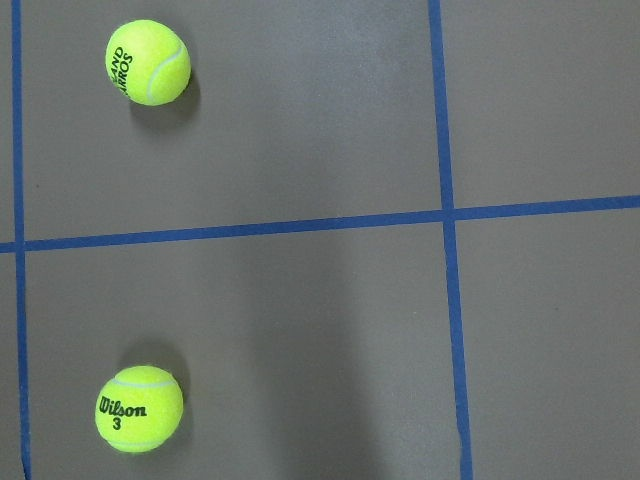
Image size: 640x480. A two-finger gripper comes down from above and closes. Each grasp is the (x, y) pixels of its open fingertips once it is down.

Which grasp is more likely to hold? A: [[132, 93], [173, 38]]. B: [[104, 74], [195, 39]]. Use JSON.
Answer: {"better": "B", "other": "slips"}

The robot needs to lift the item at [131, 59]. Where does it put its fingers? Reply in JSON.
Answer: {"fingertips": [[120, 106], [184, 26]]}

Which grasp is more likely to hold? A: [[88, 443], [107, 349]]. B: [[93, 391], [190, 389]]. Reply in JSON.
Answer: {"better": "B", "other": "slips"}

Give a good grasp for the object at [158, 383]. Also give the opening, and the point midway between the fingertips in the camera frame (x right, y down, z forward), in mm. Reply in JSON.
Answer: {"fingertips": [[115, 359], [170, 453]], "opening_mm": 90, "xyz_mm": [-148, 140, 384]}

